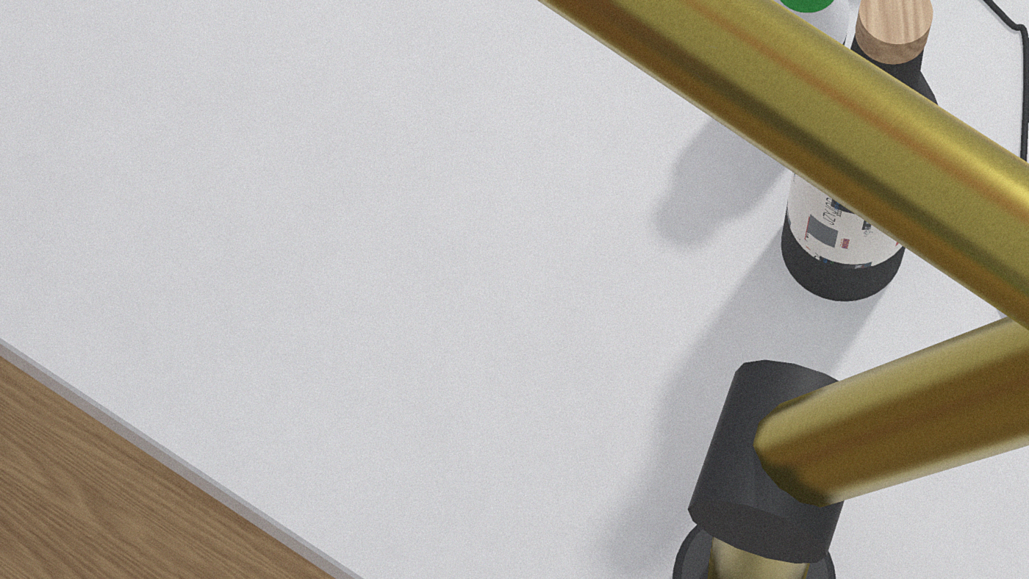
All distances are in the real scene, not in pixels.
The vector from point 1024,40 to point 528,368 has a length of 0.31 metres.
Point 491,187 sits 1.24 metres from the camera.
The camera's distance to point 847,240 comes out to 1.15 metres.
